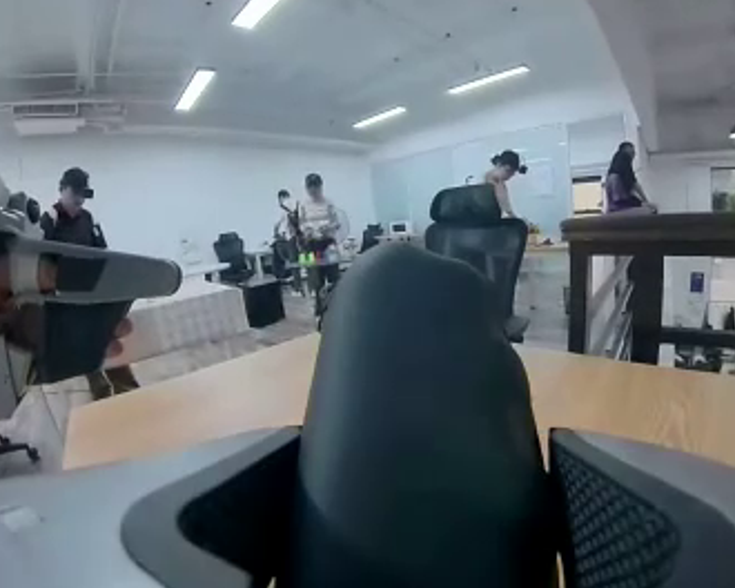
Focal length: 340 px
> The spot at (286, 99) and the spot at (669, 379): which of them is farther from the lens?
spot at (286, 99)
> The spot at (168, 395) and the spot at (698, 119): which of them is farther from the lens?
spot at (698, 119)
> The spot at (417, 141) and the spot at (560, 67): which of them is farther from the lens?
spot at (417, 141)
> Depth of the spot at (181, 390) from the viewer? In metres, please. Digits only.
0.67
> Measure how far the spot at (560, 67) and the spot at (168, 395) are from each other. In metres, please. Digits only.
5.50
